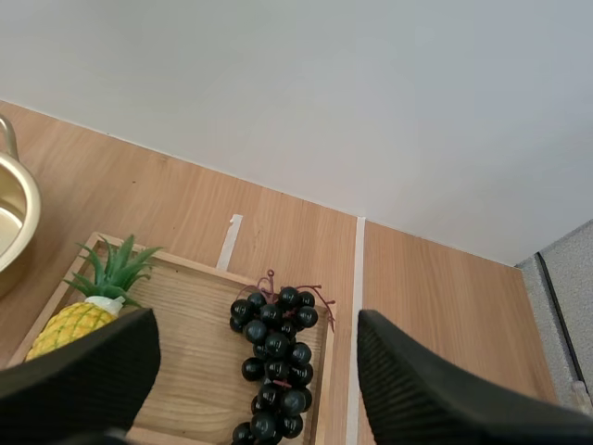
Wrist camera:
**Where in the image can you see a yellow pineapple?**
(92, 306)

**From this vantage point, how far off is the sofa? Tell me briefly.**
This photo doesn't show any sofa.

